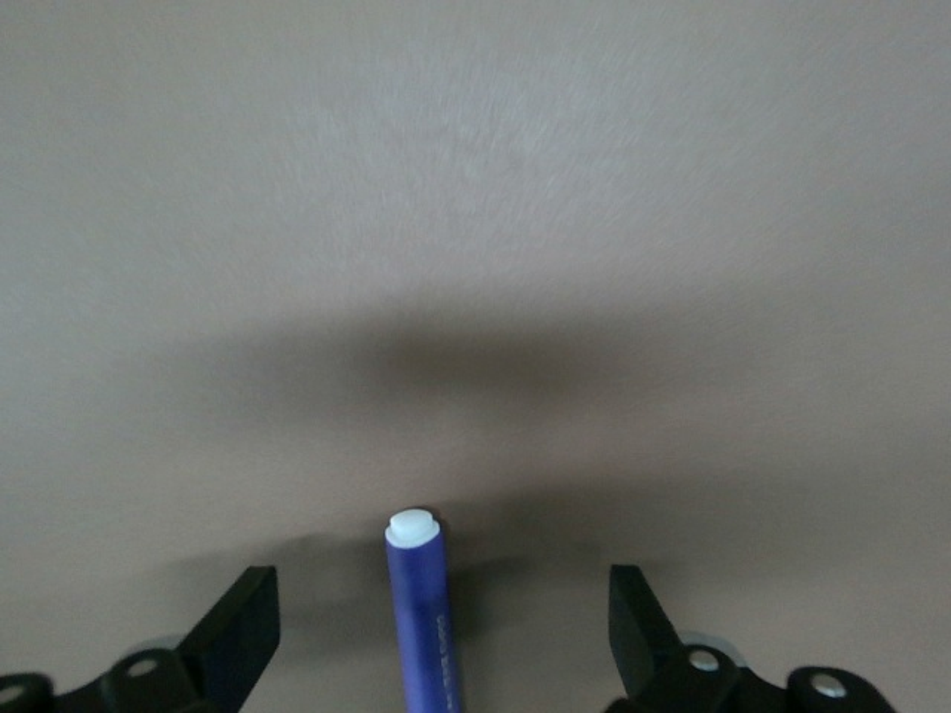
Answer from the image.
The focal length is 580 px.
fingertip-to-pen distance: 1.3 centimetres
